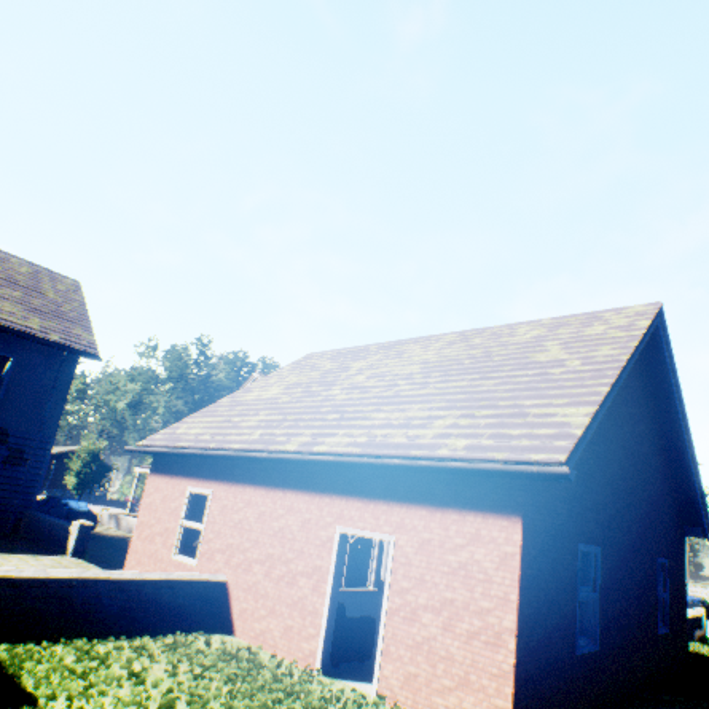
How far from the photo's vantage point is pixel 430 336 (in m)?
15.0

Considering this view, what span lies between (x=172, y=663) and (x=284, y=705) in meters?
1.80

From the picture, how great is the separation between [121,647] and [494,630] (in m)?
5.27

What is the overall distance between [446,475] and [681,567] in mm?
9768

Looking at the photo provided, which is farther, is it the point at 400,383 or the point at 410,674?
the point at 400,383

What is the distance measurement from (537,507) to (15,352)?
62.3ft

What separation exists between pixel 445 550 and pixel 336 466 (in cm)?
248

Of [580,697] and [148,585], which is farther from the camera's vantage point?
[148,585]

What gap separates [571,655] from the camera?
7280 mm

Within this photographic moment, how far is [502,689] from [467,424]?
3.58 meters

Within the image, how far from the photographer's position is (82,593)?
26.2 ft

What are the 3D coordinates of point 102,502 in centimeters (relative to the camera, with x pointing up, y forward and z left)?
(-1974, 6650, 3296)

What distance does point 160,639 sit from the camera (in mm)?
8146

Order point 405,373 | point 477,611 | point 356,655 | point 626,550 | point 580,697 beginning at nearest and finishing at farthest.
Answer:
point 477,611 < point 580,697 < point 356,655 < point 626,550 < point 405,373

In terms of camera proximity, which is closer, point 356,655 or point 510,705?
point 510,705

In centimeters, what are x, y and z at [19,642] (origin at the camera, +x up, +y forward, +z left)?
(-401, 694, 461)

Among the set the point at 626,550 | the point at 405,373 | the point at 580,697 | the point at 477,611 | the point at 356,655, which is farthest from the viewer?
the point at 405,373

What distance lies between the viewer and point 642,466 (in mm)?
11094

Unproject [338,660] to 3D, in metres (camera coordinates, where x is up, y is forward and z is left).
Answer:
(-5.15, 8.36, 0.26)

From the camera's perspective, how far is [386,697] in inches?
273

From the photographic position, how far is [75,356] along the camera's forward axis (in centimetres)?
2009

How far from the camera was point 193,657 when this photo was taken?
737cm

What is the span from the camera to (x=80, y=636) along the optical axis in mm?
7587
